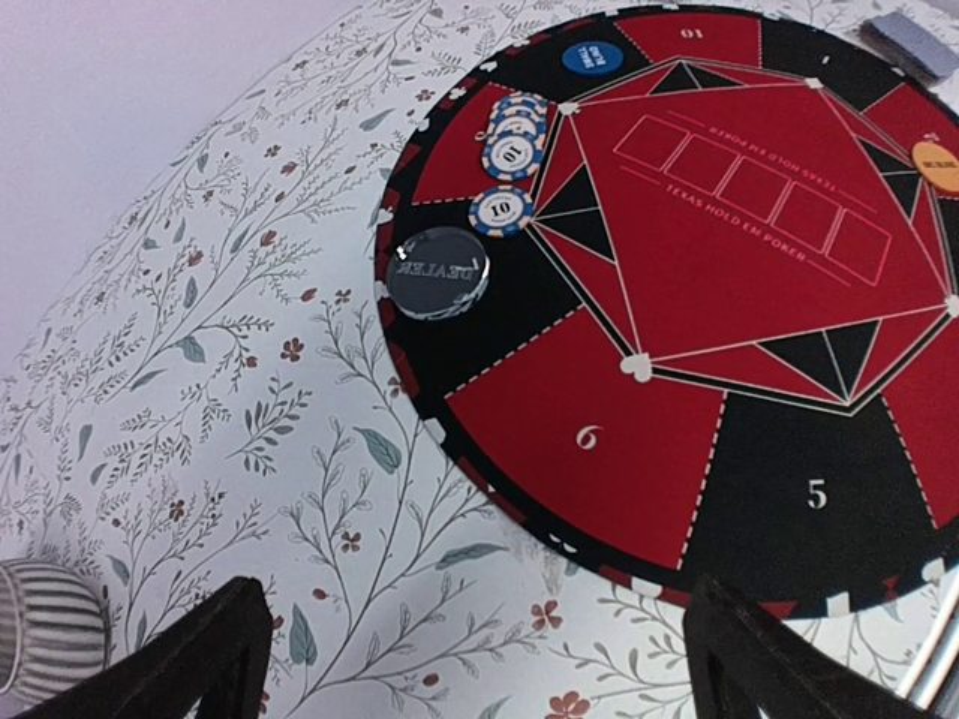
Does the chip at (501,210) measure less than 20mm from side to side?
no
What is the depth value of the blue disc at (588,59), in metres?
roughly 0.353m
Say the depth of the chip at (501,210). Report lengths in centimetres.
roughly 30.3cm
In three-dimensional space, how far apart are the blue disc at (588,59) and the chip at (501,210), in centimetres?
roughly 17.1cm
